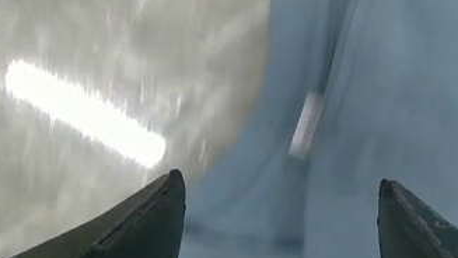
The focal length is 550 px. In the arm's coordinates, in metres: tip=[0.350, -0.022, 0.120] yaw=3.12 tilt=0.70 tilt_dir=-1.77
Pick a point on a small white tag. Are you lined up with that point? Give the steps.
Small white tag: at (308, 119)
Going straight down, the gripper lands at: (255, 117)
Error right in the image ≈ 0.024 m
Error up in the image ≈ 0.000 m
Image right, in the arm's axes = (cos(yaw), sin(yaw)) = (cos(3.12), sin(3.12)) = (-1.000, 0.022)
Image up, in the arm's axes = (-sin(yaw), cos(yaw)) = (-0.022, -1.000)
Move = error right × image right + error up × image up = 0.024 × (-1.000, 0.022) + 0.000 × (-0.022, -1.000) = (-0.024, 0.001) m
Target = tip + move = (0.350, -0.022) + (-0.024, 0.001) = (0.326, -0.021) m
Length of the move = √((-0.024)² + 0.001²) = 0.024 m
Lined up (within 0.02 m)? 0.024 ≥ 0.02, so no
